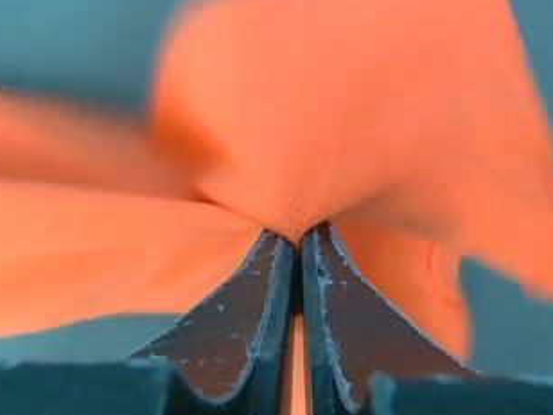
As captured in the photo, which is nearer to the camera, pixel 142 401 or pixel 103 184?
pixel 142 401

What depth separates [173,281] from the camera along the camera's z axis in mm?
314

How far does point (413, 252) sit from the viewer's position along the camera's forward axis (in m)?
0.308

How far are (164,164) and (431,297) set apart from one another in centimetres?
13.0

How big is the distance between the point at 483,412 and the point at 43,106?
1.026 feet

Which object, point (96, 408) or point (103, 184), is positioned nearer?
point (96, 408)

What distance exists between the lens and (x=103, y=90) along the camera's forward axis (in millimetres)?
319

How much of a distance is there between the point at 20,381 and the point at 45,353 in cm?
30.6

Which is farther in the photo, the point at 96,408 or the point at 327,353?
the point at 327,353

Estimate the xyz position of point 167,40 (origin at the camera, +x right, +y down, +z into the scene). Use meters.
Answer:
(-0.049, -0.076, 0.316)

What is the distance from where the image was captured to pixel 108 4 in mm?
317

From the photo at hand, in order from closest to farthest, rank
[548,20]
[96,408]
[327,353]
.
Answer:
[96,408] → [327,353] → [548,20]

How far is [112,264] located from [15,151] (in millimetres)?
66

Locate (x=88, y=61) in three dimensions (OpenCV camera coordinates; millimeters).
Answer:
(-85, -66, 319)

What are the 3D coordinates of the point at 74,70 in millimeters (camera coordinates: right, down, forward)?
(-91, -62, 319)

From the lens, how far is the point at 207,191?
1.007ft

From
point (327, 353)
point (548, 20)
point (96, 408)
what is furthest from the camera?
point (548, 20)

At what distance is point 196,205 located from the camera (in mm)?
302

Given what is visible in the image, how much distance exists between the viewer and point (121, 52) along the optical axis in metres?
0.318

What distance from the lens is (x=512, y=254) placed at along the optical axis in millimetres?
309

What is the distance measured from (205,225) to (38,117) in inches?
3.51

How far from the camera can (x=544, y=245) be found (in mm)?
307

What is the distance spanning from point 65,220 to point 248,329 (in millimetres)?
233
